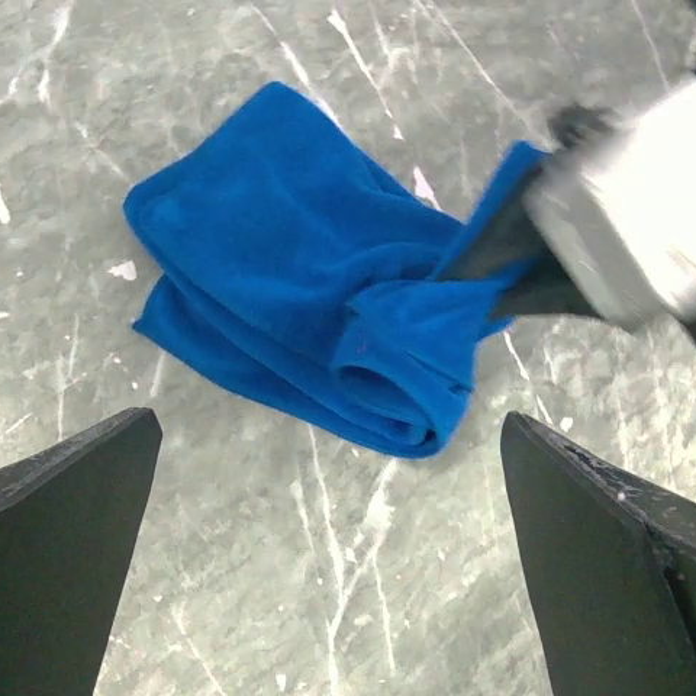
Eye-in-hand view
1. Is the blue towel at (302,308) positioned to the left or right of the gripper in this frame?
Left.
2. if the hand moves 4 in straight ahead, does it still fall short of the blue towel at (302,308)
Yes.
